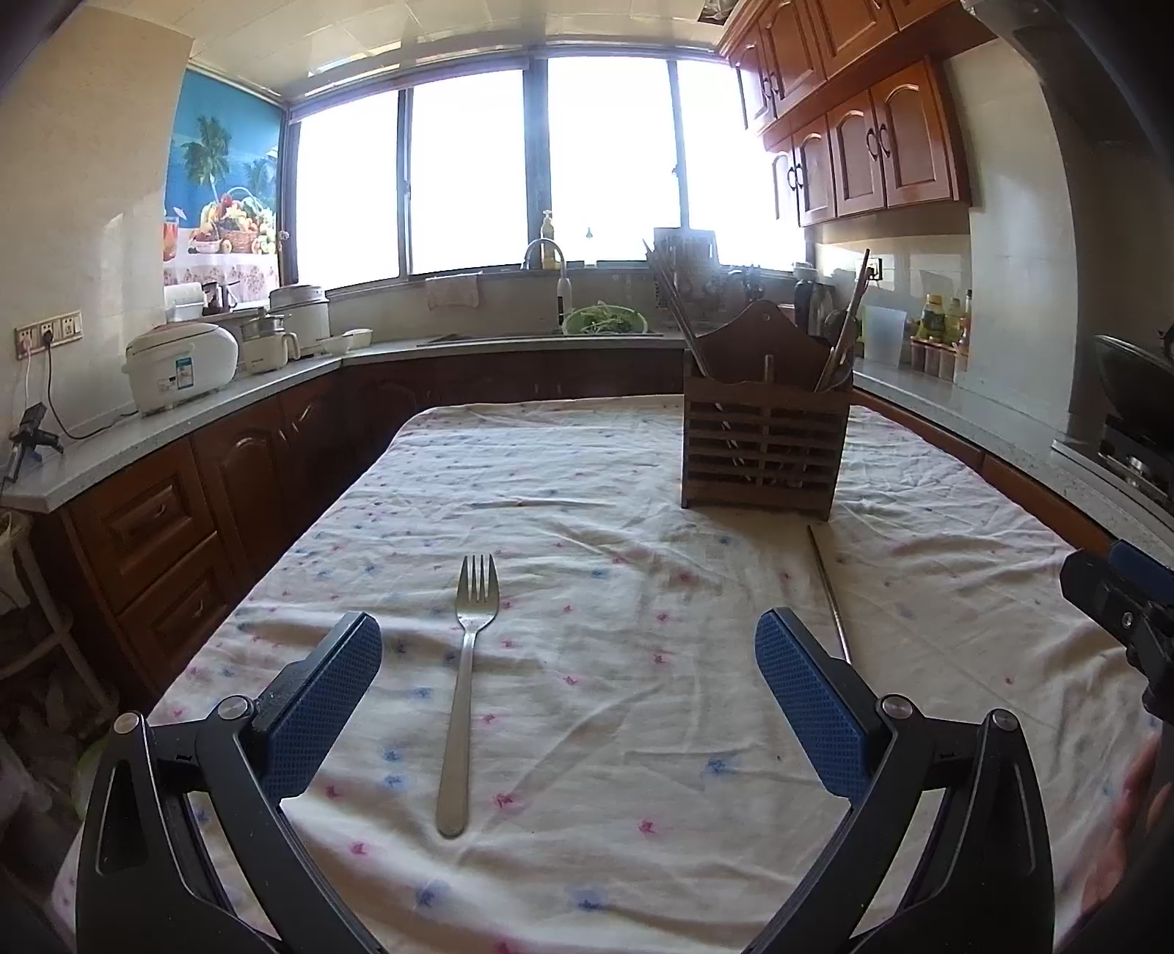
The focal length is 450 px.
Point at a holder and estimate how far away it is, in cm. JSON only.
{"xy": [767, 434], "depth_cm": 35.4}
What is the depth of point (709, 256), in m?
1.56
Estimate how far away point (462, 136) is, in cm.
168.8
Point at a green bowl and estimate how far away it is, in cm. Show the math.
Pixel: (606, 320)
Endpoints: (566, 319), (645, 319)
Span in pixels = 645 - 566 = 79 px
Real span: about 28.8 cm
Depth = focal length * real span / span in pixels = 450 * 28.8 / 79 = 164.1 cm
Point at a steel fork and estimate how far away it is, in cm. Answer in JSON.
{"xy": [464, 690], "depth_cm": 21.0}
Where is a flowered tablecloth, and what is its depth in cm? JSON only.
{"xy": [624, 588], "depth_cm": 29.0}
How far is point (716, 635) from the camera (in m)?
0.24
